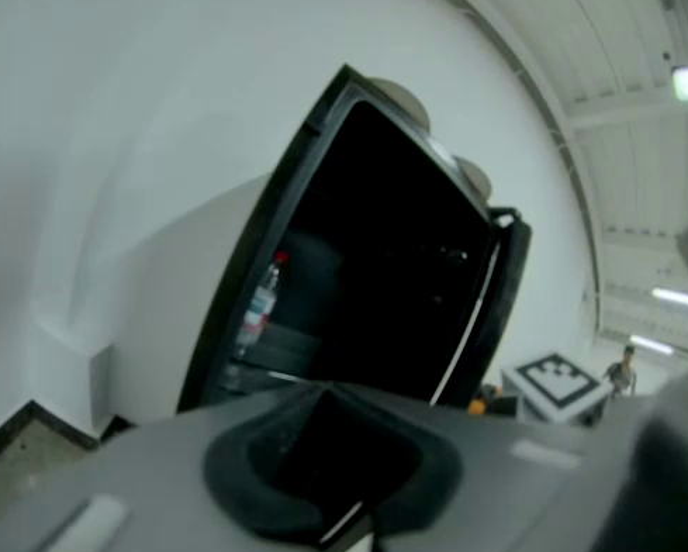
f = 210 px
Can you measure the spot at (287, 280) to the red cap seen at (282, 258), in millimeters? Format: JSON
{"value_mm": 74}
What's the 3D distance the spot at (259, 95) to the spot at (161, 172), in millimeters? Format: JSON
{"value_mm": 331}
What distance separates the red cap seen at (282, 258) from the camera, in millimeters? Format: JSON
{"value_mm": 447}
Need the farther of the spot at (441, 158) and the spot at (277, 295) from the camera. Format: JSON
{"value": "spot at (277, 295)"}
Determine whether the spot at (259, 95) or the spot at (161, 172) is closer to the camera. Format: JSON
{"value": "spot at (161, 172)"}
